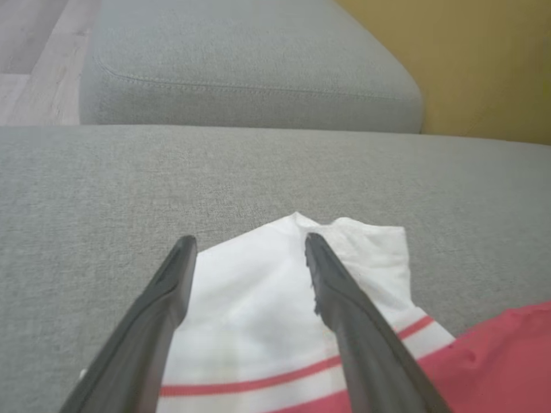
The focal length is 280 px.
[INFO] farther object (the spot at (354,176) | the spot at (212,326)): The spot at (354,176).
[INFO] closer to camera (the spot at (300,188) vs the spot at (62,332)): The spot at (62,332).
[INFO] distance the spot at (212,326) to the spot at (354,176): 166 millimeters.
[INFO] camera depth of the spot at (270,189): 202 millimeters.
[INFO] the spot at (301,104) camera depth: 414 millimeters.
[INFO] line length the spot at (62,332) to the spot at (300,188): 164 millimeters.
